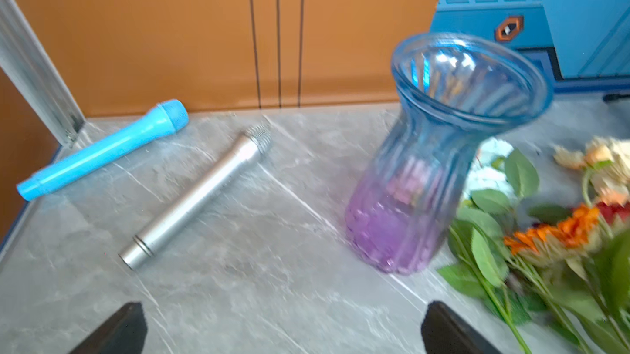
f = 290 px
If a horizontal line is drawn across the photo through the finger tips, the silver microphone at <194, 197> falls above it.
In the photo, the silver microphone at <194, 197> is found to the left of the gripper.
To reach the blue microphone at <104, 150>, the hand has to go left.
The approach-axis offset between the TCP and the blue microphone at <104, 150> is 31.2 centimeters.
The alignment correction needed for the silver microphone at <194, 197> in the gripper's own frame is 11.3 centimeters left and 12.3 centimeters down.
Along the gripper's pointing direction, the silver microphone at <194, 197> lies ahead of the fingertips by 23.6 centimeters.
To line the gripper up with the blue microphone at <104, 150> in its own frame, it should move 26.0 centimeters left and 10.0 centimeters down.
